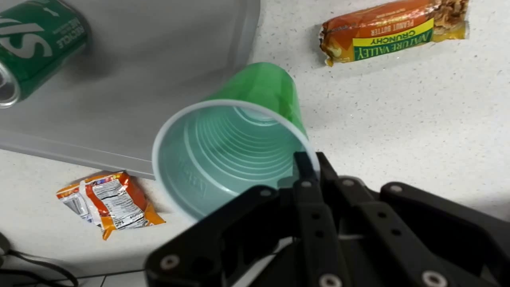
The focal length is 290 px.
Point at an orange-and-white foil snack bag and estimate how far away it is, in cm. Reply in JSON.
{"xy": [113, 203], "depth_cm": 40.7}
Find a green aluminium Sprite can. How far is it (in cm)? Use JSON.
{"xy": [44, 48], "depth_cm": 23.2}
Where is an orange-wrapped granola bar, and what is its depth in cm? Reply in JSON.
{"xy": [393, 30], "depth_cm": 25.1}
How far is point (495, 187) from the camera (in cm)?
41.0
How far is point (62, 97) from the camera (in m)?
0.344
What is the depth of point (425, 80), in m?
0.310
